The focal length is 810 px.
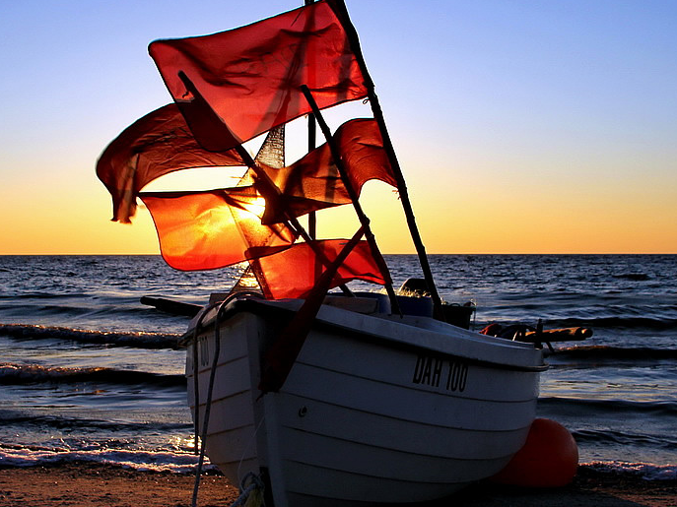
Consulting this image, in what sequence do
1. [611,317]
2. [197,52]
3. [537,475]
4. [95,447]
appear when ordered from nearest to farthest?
1. [197,52]
2. [537,475]
3. [95,447]
4. [611,317]

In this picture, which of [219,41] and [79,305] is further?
[79,305]

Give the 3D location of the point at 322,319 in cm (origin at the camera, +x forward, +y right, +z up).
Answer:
(478, -10, -39)

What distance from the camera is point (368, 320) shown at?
4.96 m

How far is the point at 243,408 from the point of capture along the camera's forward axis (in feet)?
16.5

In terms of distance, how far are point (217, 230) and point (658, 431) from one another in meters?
7.57

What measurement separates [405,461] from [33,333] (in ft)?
67.2

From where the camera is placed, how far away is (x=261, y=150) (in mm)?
6279

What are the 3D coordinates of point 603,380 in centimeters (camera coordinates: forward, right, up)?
(1568, 505, -242)

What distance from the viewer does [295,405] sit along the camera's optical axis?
4.86m

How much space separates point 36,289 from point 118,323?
19.8 metres

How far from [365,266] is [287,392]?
178 centimetres

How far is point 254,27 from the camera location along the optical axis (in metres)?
5.59

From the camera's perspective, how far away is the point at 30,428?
10585mm

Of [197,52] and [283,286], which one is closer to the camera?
[197,52]

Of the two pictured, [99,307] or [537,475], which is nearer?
[537,475]

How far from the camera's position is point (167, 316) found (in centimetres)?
2870

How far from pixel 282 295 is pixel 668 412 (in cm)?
840

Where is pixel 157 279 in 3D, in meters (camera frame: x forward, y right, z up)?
(65.19, -14.78, -2.07)

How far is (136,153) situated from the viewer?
5.79 metres

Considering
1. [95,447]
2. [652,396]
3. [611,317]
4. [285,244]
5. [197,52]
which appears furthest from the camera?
[611,317]

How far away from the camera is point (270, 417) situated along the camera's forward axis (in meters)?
4.82

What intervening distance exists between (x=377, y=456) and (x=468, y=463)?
1157 mm
